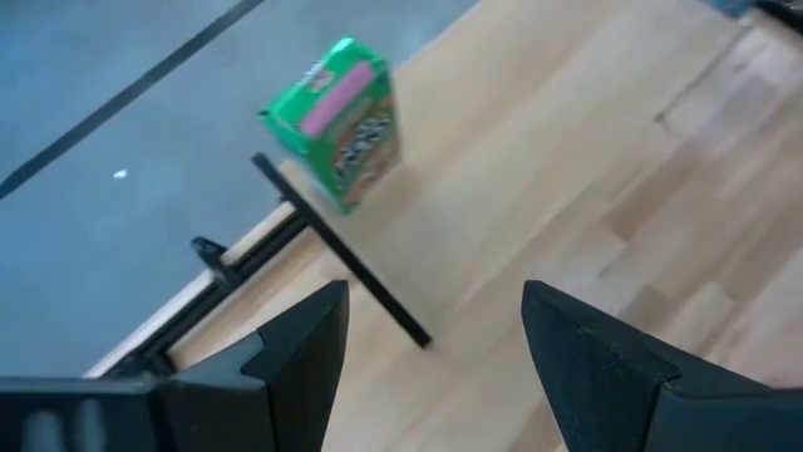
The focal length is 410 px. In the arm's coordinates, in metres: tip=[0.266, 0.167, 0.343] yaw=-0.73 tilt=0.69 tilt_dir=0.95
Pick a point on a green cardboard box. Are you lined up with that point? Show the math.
Green cardboard box: at (336, 119)
Going straight down, the gripper lands at: (445, 354)
Error right in the image: about -0.058 m
Error up in the image: about 0.119 m
Image right, in the arm's axes = (cos(yaw), sin(yaw)) = (cos(-0.73), sin(-0.73)) = (0.745, -0.667)
Image up, in the arm's axes = (-sin(yaw), cos(yaw)) = (0.667, 0.745)
Move = error right * image right + error up * image up = -0.058 * (0.745, -0.667) + 0.119 * (0.667, 0.745) = (0.036, 0.127) m
Target = tip + move = (0.266, 0.167) + (0.036, 0.127) = (0.302, 0.294) m
Distance to move = sqrt(0.036^2 + 0.127^2) = 0.132 m
Lined up (within 0.02 m)? 0.132 >= 0.02, so no
